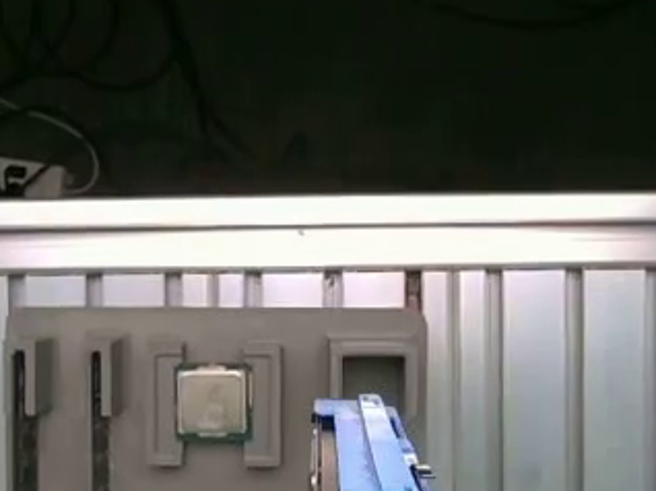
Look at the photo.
Q: Work out how far the processor chip is from the camera's viewpoint. Say it as you would aloud.
A: fifteen inches
Q: For a 3 inches opening, is the processor chip narrow enough?
A: yes
